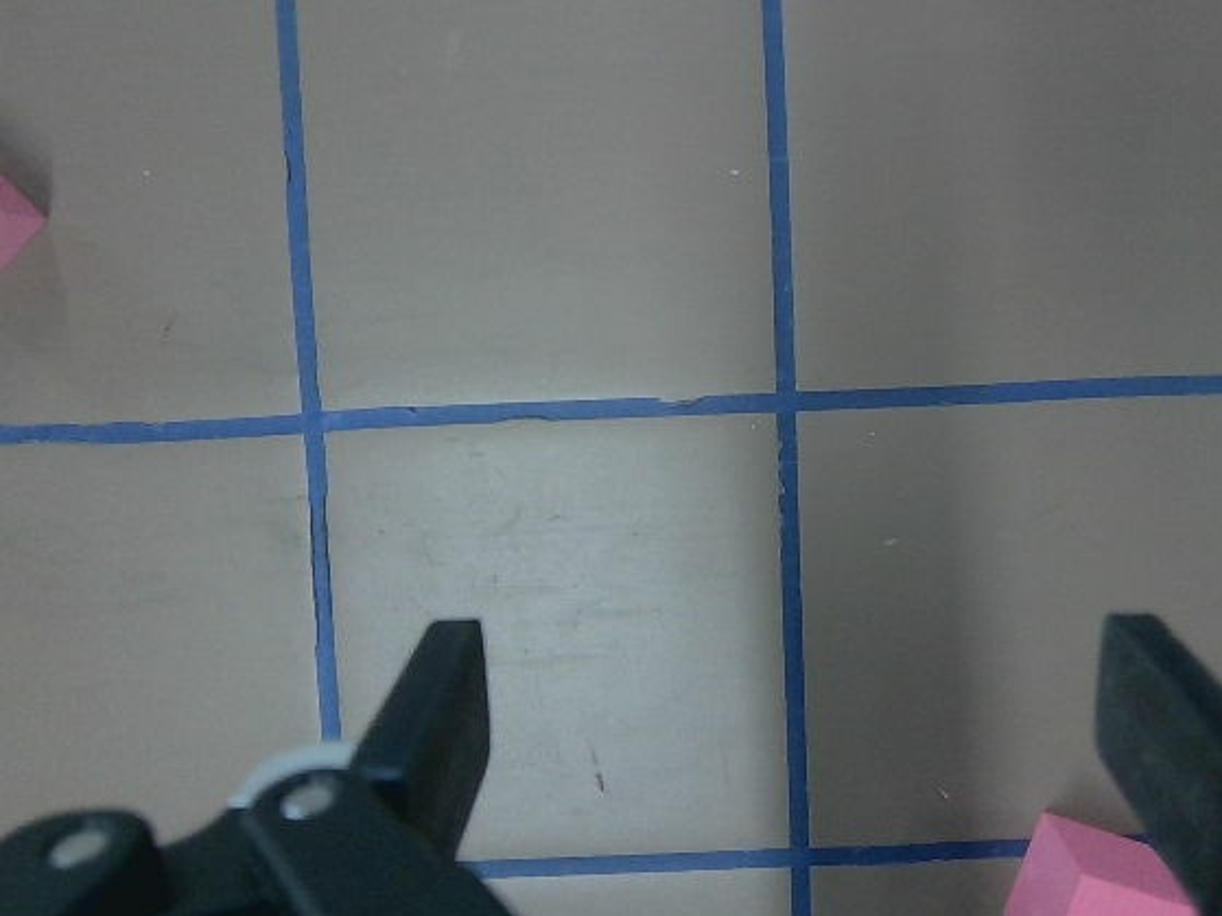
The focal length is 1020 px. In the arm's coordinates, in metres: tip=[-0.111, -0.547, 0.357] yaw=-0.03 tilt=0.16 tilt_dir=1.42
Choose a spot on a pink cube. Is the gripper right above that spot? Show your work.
Pink cube: pixel (1081, 875)
Where the gripper would land: (743, 437)
Gap right in the picture ≈ 0.151 m
Gap up in the picture ≈ -0.200 m
Picture right, in the arm's axes = (cos(yaw), sin(yaw)) = (cos(-0.03), sin(-0.03)) = (1.000, -0.030)
Picture up, in the arm's axes = (-sin(yaw), cos(yaw)) = (0.030, 1.000)
Move = gap right × picture right + gap up × picture up = 0.151 × (1.000, -0.030) + (-0.200) × (0.030, 1.000) = (0.145, -0.205) m
Target = tip + move = (-0.111, -0.547) + (0.145, -0.205) = (0.034, -0.752) m
Length of the move = √(0.145² + (-0.205)²) = 0.251 m
Lined up (within 0.02 m)? 0.251 ≥ 0.02, so no
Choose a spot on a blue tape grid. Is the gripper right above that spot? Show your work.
Blue tape grid: pixel (958, 394)
Where the gripper would land: (743, 437)
Gap right in the picture ≈ 0.107 m
Gap up in the picture ≈ 0.020 m
Picture right, in the arm's axes = (cos(yaw), sin(yaw)) = (cos(-0.03), sin(-0.03)) = (1.000, -0.030)
Picture up, in the arm's axes = (-sin(yaw), cos(yaw)) = (0.030, 1.000)
Move = gap right × picture right + gap up × picture up = 0.107 × (1.000, -0.030) + 0.020 × (0.030, 1.000) = (0.108, 0.017) m
Target = tip + move = (-0.111, -0.547) + (0.108, 0.017) = (-0.003, -0.530) m
Length of the move = √(0.108² + 0.017²) = 0.109 m
Lined up (within 0.02 m)? 0.109 ≥ 0.02, so no
